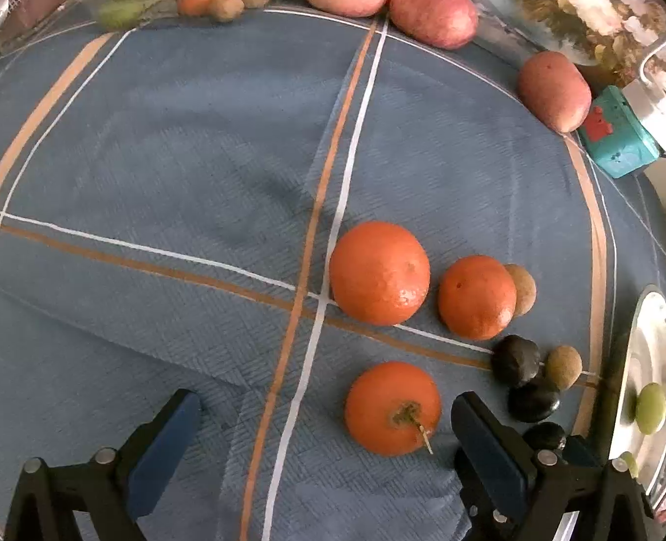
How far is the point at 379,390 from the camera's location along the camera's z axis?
0.092 meters

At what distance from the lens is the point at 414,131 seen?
0.151 meters

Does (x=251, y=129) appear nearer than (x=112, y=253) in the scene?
No

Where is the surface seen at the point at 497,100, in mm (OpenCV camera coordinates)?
(128, -136, 184)

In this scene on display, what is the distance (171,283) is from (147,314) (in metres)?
0.016

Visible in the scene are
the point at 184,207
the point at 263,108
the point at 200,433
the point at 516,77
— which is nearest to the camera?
the point at 200,433

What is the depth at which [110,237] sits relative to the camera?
4.11 inches

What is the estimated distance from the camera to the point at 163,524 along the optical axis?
7.7 cm

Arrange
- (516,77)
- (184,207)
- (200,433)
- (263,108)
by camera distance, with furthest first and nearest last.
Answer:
(516,77) → (263,108) → (184,207) → (200,433)

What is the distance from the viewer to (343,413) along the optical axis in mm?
107

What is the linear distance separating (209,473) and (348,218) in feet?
0.391

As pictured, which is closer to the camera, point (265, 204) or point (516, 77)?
point (265, 204)

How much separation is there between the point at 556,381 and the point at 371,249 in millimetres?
129

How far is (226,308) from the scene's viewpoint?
4.27 inches

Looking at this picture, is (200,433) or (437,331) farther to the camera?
(437,331)

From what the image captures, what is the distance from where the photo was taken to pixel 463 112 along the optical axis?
0.166m

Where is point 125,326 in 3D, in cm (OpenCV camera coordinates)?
(-8.2, 2.0, 9.7)

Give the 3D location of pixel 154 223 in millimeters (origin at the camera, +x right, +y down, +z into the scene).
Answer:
(-74, -22, 110)

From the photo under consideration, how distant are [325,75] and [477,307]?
14.7cm

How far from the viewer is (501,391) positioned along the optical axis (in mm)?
124

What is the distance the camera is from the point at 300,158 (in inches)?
5.17

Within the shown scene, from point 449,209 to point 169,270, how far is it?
131mm

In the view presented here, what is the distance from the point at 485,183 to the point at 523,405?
12.1 cm
